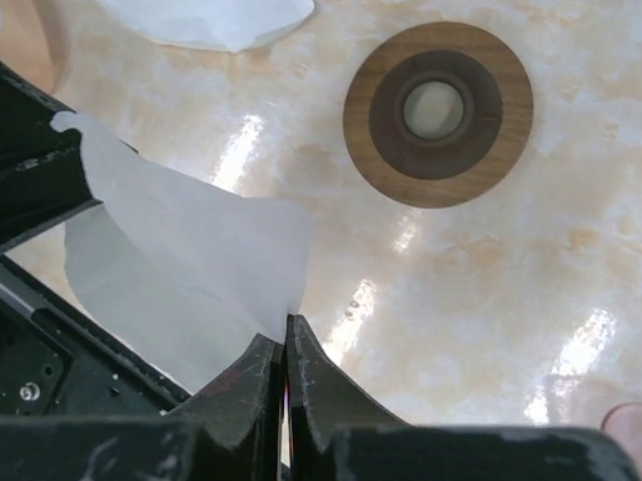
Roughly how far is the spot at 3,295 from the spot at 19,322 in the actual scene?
Just about 2.8 cm.
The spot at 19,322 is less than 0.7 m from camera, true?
yes
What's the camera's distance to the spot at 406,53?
It's about 27.2 cm away.
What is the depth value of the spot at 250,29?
Close to 30.1 cm.
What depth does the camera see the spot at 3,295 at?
Looks like 35.5 cm.
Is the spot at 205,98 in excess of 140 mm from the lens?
yes
